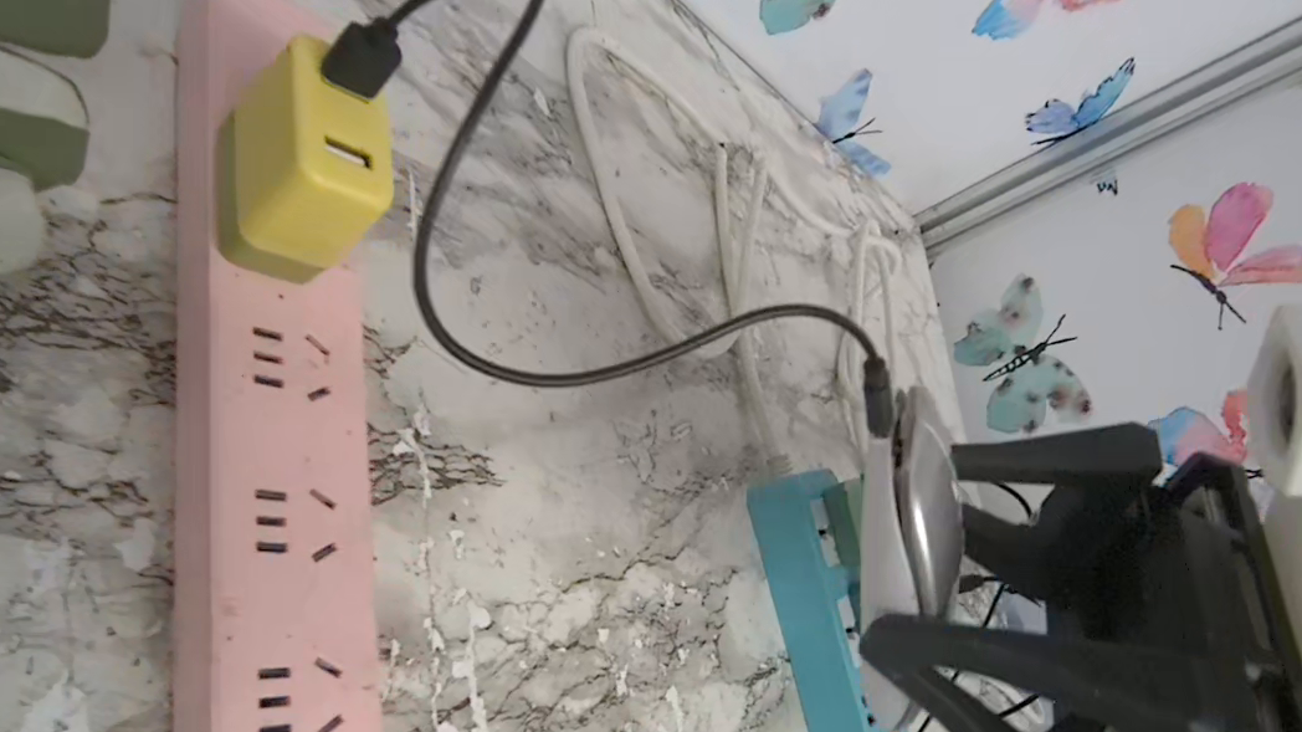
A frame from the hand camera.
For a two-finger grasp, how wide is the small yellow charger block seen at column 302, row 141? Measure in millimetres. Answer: 52
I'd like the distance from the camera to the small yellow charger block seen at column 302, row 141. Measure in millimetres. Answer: 194
